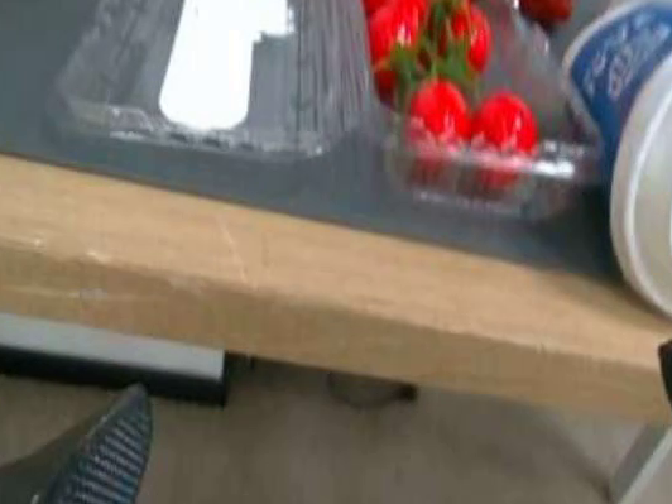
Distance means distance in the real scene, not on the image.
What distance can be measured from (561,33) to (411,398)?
85.8cm

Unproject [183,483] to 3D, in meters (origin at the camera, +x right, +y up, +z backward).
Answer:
(-0.245, -0.283, -0.977)

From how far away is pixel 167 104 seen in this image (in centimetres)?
23.0

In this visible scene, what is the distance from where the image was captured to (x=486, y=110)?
242 millimetres

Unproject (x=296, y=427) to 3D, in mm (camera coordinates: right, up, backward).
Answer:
(-71, -242, -1099)

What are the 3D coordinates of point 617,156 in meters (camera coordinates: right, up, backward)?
(0.099, 0.025, -0.217)

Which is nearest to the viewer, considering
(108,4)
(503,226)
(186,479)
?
(503,226)

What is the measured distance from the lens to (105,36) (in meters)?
0.247

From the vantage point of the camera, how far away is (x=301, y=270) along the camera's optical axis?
0.197 meters

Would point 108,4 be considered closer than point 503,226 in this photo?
No

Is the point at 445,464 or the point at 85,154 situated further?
the point at 445,464

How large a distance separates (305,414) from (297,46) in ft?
2.930

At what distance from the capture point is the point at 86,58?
8.98 inches

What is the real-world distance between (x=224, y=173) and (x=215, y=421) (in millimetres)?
901

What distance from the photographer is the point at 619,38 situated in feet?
0.840

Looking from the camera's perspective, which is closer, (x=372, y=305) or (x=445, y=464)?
(x=372, y=305)

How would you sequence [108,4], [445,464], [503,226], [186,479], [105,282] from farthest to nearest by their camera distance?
[445,464] → [186,479] → [108,4] → [503,226] → [105,282]

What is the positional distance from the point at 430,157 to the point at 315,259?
4.6 cm

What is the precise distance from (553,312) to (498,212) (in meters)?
0.042

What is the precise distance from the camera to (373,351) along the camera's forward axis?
0.643ft

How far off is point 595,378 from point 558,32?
0.264 metres

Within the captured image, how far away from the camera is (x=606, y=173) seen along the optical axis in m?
0.219

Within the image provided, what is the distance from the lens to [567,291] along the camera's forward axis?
22.0cm
